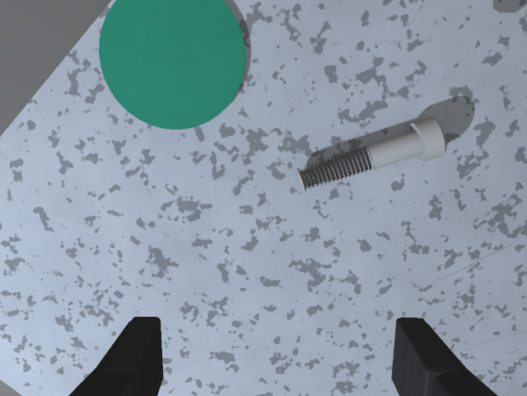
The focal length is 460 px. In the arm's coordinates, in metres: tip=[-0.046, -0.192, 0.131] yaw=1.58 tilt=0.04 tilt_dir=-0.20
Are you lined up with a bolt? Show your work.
Bolt: pixel (380, 154)
Going straight down, the gripper lands at: (270, 205)
Offset right in the picture ~ 0.065 m
Offset up in the picture ~ 0.038 m
Picture right, in the arm's axes = (cos(yaw), sin(yaw)) = (cos(1.58), sin(1.58)) = (-0.009, 1.000)
Picture up, in the arm's axes = (-sin(yaw), cos(yaw)) = (-1.000, -0.009)
Move = offset right * picture right + offset up * picture up = 0.065 * (-0.009, 1.000) + 0.038 * (-1.000, -0.009) = (-0.039, 0.065) m
Target = tip + move = (-0.046, -0.192) + (-0.039, 0.065) = (-0.085, -0.127) m
Distance to move = sqrt((-0.039)**2 + 0.065**2) = 0.076 m
Lined up (within 0.02 m)? 0.076 >= 0.02, so no
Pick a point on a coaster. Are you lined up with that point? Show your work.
Coaster: pixel (172, 59)
Going straight down, the gripper lands at: (270, 205)
Offset right in the picture ~ -0.060 m
Offset up in the picture ~ 0.092 m
Picture right, in the arm's axes = (cos(yaw), sin(yaw)) = (cos(1.58), sin(1.58)) = (-0.009, 1.000)
Picture up, in the arm's axes = (-sin(yaw), cos(yaw)) = (-1.000, -0.009)
Move = offset right * picture right + offset up * picture up = -0.060 * (-0.009, 1.000) + 0.092 * (-1.000, -0.009) = (-0.091, -0.061) m
Target = tip + move = (-0.046, -0.192) + (-0.091, -0.061) = (-0.137, -0.253) m
Distance to move = sqrt((-0.091)**2 + (-0.061)**2) = 0.110 m
Lined up (within 0.02 m)? 0.110 >= 0.02, so no
